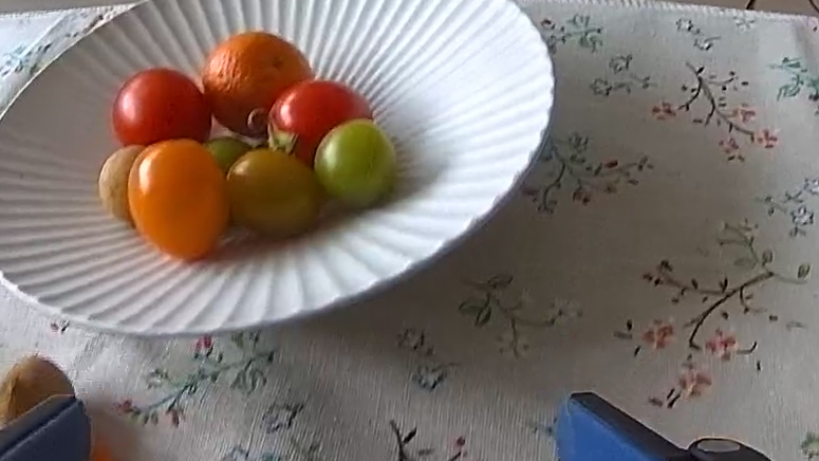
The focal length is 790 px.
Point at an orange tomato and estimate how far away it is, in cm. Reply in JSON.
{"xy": [180, 201], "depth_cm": 23.8}
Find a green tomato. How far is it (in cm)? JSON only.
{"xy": [356, 158], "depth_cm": 24.4}
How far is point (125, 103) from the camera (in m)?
0.28
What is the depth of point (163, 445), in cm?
22.6
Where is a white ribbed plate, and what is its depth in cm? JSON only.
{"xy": [449, 62], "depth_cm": 28.7}
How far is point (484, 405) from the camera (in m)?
0.22
